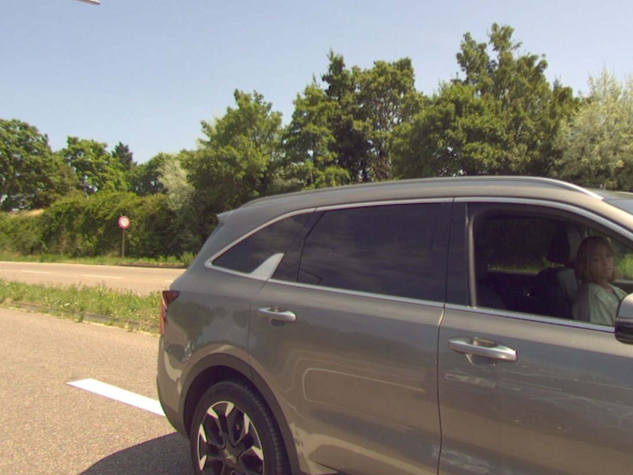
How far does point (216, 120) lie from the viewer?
29.3 metres

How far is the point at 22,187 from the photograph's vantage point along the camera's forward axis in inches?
2522

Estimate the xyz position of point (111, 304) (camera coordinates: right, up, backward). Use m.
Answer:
(-3.99, -1.27, -11.74)

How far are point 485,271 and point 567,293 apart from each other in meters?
0.78

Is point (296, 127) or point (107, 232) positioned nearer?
point (296, 127)

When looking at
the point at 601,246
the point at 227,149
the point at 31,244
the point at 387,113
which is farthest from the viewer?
the point at 31,244

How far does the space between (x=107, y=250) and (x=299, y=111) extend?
1770 cm

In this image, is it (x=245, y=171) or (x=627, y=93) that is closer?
(x=627, y=93)

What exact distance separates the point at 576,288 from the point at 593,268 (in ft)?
0.68

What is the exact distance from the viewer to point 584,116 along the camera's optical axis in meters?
20.4

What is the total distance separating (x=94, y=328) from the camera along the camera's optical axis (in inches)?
396

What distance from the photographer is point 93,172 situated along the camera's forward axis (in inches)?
3226

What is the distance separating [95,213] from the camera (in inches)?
1622

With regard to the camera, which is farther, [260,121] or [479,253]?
[260,121]

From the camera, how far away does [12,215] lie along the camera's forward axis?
61628 millimetres

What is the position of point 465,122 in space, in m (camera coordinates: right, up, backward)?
(5.72, 4.25, -21.75)

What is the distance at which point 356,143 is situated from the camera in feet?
96.7

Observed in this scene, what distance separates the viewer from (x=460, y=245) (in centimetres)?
223

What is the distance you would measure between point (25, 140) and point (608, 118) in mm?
55914

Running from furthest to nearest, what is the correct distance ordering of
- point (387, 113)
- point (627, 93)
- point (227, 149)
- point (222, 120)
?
point (222, 120) > point (387, 113) > point (227, 149) > point (627, 93)

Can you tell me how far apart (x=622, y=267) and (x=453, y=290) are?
4.04 ft

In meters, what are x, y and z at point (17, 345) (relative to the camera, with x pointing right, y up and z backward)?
(-4.26, -1.49, -8.70)

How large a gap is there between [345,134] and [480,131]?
9.61 meters
